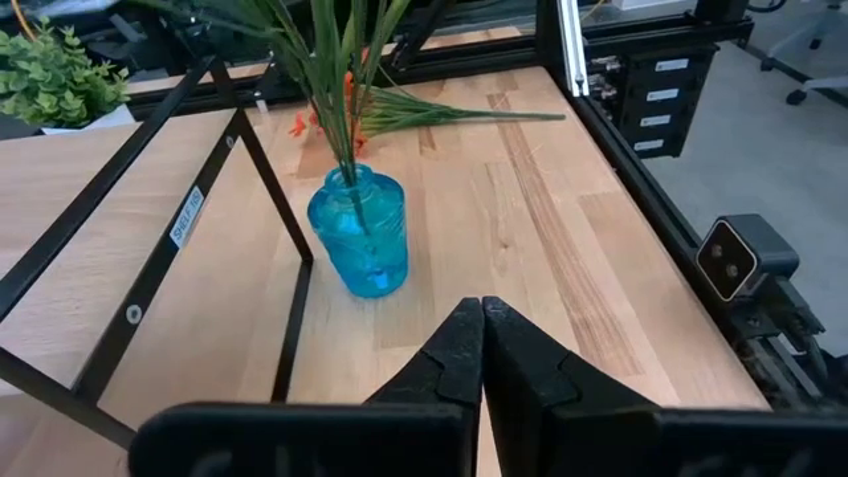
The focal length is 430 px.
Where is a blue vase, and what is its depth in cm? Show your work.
Location: (358, 213)
Edge pixels: (318, 234), (404, 228)
Size in the image = √((404 − 318)² + (234 − 228)²) = 86 px
Physical size ≈ 6.2 cm
Distance = focal length × physical size / size in the image = 430 × 6.2 / 86 = 31.0 cm
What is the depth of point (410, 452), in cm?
3.6
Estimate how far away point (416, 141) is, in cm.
51.3
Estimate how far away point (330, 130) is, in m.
0.257
